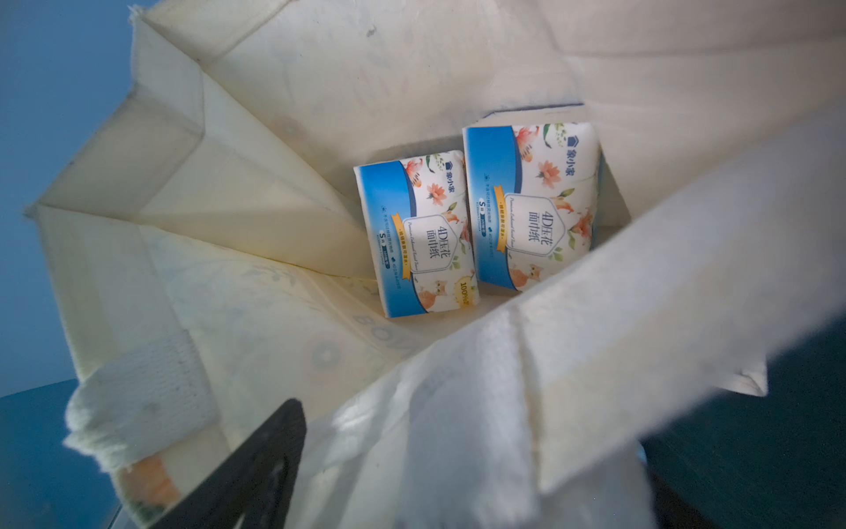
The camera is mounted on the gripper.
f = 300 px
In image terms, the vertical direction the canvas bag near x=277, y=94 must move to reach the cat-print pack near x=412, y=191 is down.
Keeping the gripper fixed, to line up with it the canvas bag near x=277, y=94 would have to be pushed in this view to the right.
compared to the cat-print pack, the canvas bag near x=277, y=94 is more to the left in this shot.
